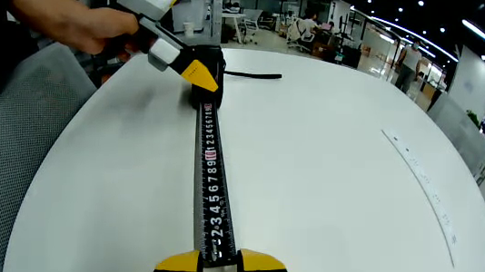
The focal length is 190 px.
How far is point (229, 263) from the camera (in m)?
0.113
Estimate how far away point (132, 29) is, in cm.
17.0
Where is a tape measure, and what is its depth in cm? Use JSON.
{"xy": [212, 218], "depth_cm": 13.5}
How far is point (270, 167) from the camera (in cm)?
19.8
